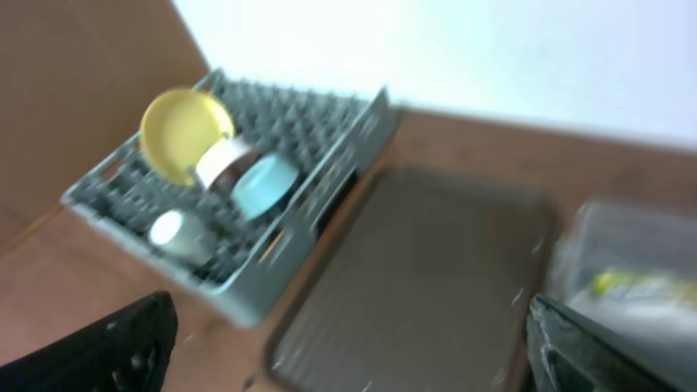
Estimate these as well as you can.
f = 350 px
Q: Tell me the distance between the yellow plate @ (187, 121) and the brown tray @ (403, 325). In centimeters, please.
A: 55.7 centimeters
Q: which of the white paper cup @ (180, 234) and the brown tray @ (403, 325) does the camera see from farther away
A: the white paper cup
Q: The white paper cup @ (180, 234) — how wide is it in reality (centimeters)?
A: 6.8 centimeters
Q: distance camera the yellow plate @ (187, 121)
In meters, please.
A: 0.702 meters
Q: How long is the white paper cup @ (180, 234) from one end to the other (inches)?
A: 3.8 inches
